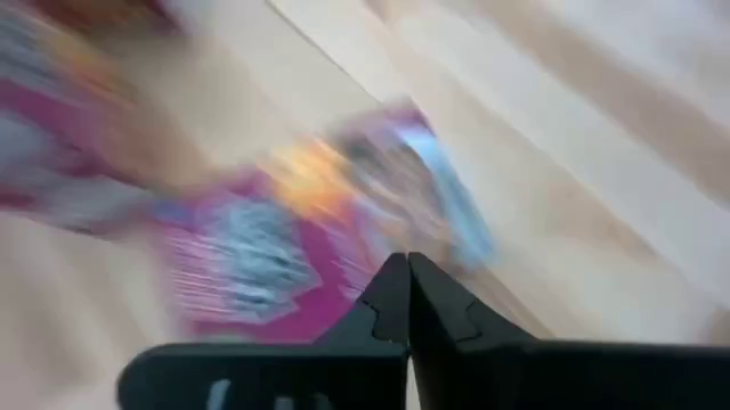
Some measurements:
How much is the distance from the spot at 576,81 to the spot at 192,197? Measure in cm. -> About 22.5 cm.
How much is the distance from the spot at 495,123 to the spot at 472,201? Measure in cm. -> About 5.0 cm.
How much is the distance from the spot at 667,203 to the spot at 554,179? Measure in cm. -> About 5.5 cm.
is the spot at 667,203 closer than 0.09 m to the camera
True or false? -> False.
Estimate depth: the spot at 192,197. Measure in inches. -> About 7.6 in.
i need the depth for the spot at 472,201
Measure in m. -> About 0.186 m.
